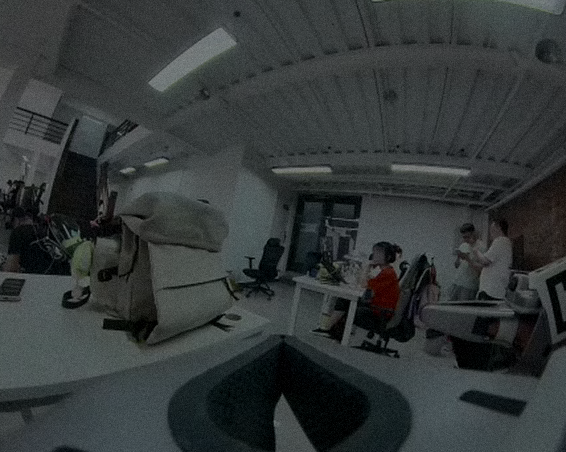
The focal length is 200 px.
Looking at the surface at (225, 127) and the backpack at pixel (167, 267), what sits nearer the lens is the backpack at pixel (167, 267).
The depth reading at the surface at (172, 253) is forty-six centimetres.
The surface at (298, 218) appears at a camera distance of five hundred fifty centimetres.
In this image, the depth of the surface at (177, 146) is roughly four hundred twelve centimetres.
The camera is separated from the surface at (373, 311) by one hundred sixty-one centimetres.
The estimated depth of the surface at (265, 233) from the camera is four hundred sixty-two centimetres.
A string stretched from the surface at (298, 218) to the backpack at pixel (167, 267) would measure five hundred fourteen centimetres.
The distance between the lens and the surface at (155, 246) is forty-two centimetres.
